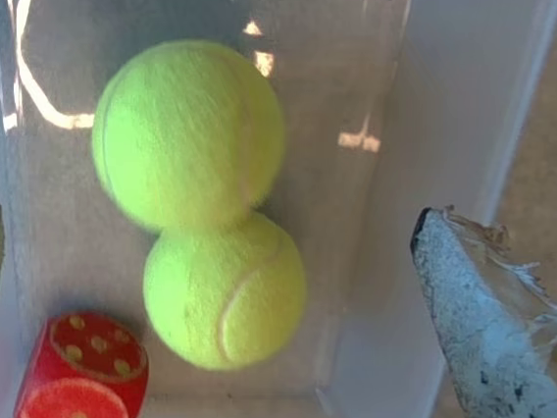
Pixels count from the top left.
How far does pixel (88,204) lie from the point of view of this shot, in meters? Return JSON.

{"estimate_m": 0.265}

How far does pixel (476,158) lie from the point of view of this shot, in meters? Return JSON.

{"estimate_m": 0.226}

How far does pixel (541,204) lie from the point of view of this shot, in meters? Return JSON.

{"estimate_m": 0.311}

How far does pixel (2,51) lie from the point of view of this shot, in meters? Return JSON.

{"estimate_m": 0.235}

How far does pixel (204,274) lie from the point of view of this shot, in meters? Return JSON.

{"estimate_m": 0.224}

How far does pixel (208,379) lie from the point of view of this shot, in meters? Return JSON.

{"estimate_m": 0.310}

